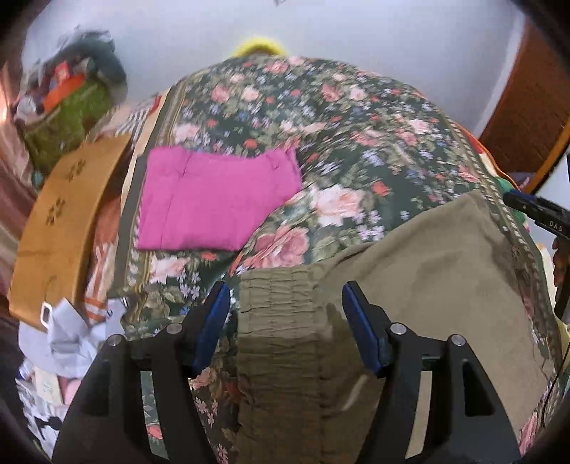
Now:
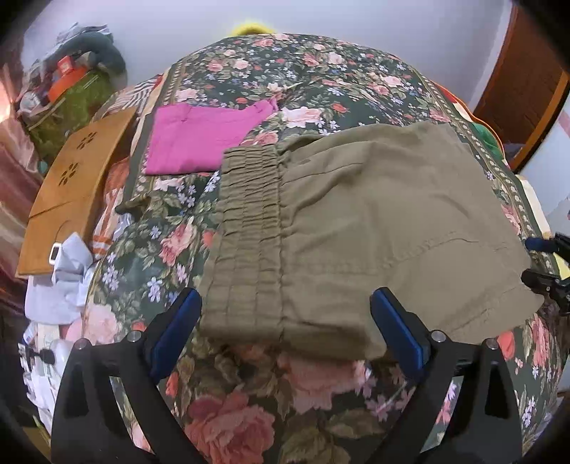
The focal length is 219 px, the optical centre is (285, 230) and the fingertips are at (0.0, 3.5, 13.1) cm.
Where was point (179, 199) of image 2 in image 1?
[181, 292]
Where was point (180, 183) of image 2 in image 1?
[181, 272]
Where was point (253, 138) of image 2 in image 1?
[273, 233]
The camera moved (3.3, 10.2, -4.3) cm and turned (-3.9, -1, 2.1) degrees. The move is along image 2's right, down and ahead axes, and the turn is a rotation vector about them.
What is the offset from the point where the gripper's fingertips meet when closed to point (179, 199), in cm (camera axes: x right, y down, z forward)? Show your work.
Same point in image 1: (181, 292)
Lens distortion: too large to triangulate
Depth ≈ 27.5 cm
Right of the camera ≈ -14.8 cm
Down from the camera ≈ -4.2 cm
From the fingertips = (right, down, depth) - fingertips = (-14.8, -4.2, 27.5) - (0.0, 3.5, 13.1) = (-14.8, -7.7, 14.4) cm
Between the fingers? no
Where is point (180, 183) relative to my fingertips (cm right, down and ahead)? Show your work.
Same point in image 1: (181, 272)
Lens distortion: too large to triangulate
Depth ≈ 28.1 cm
Right of the camera ≈ -14.9 cm
Down from the camera ≈ -6.6 cm
From the fingertips = (right, down, depth) - fingertips = (-14.9, -6.6, 28.1) - (0.0, 3.5, 13.1) = (-14.9, -10.1, 15.0) cm
Between the fingers? no
